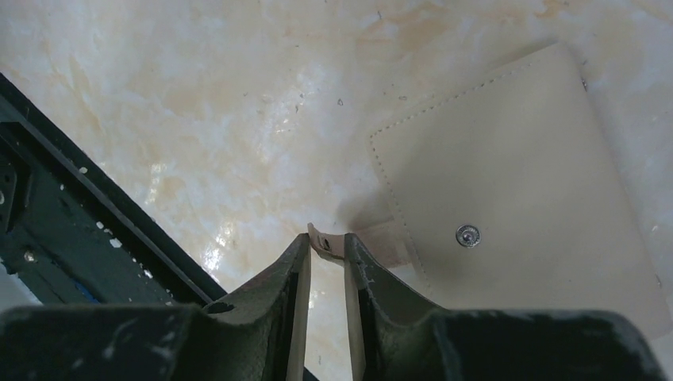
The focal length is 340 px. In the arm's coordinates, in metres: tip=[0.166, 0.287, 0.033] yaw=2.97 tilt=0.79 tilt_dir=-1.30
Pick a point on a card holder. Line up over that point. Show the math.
Card holder: pixel (516, 175)
Spot straight below the gripper: (345, 228)
Gap right in the picture: about 0.071 m
Gap up in the picture: about 0.031 m
Picture right, in the arm's axes = (cos(yaw), sin(yaw)) = (cos(2.97), sin(2.97)) = (-0.985, 0.171)
Picture up, in the arm's axes = (-sin(yaw), cos(yaw)) = (-0.171, -0.985)
Move = gap right * picture right + gap up * picture up = 0.071 * (-0.985, 0.171) + 0.031 * (-0.171, -0.985) = (-0.075, -0.018) m
Target = tip + move = (0.166, 0.287) + (-0.075, -0.018) = (0.091, 0.269) m
Distance to move = sqrt((-0.075)^2 + (-0.018)^2) = 0.077 m
Lined up already (within 0.02 m)? 0.077 >= 0.02, so no
